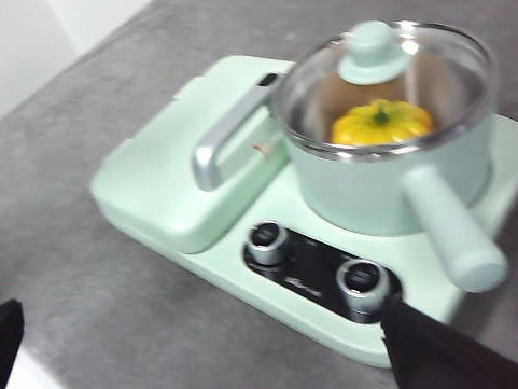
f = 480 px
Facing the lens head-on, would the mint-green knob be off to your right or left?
left

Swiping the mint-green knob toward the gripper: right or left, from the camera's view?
left

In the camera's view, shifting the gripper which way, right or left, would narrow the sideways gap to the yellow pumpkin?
right

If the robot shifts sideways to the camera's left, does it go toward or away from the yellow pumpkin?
away from

